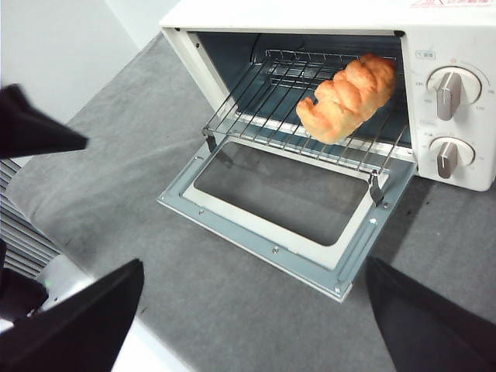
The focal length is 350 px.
To get the tool pointing straight at the bread, which way do I go and by how much in centimetres? Format: JSON Use signs: + is right and up. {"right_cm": 9.3, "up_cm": 2.8}
left/right distance from the fingertips to the oven
Answer in centimetres. Format: JSON Count right as positive. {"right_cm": 6.6}
How much space is there between your fingertips and the rack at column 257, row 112 in centimetres? Format: JSON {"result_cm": 37.1}
Estimate how much forward motion is left before the fingertips come level with the oven. Answer in centimetres. Format: JSON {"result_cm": 29.3}
